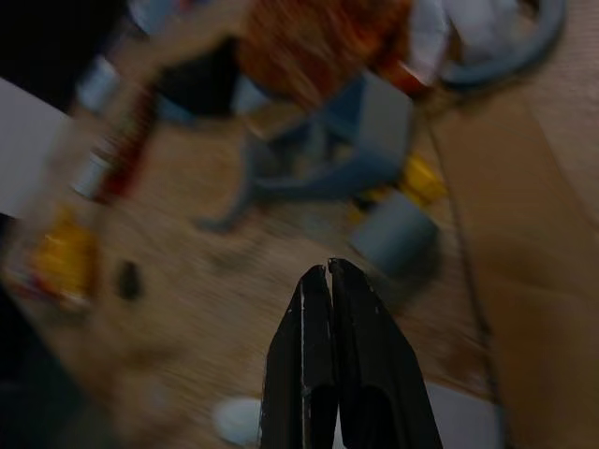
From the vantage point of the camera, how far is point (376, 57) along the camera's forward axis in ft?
0.592

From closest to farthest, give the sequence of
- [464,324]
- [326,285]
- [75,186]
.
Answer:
[326,285], [464,324], [75,186]

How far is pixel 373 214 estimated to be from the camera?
0.491 feet

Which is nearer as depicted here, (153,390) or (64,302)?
(153,390)

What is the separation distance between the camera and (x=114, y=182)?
1.184ft

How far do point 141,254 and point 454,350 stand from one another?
229 millimetres

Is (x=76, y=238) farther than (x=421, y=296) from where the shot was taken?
Yes

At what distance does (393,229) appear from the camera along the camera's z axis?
5.48 inches

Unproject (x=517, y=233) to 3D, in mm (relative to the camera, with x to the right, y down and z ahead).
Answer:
(75, 5, 131)

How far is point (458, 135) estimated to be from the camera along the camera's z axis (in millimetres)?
161

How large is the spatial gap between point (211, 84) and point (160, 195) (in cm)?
9.4

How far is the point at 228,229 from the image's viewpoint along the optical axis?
0.236 metres

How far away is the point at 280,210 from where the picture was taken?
21.7cm

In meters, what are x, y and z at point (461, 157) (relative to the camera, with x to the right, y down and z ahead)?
(0.066, -0.025, 0.156)

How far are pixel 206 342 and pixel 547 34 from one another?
0.213 metres

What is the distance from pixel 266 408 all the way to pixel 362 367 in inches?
0.72

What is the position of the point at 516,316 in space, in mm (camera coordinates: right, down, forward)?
(70, 31, 123)

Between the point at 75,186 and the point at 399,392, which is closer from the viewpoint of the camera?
the point at 399,392

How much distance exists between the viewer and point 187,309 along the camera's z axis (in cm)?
22.9

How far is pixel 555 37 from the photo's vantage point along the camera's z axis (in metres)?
0.154

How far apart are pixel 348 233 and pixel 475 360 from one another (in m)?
0.075

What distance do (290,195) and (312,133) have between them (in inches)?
1.37

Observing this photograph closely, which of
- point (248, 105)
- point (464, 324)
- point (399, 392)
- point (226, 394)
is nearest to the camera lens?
point (399, 392)
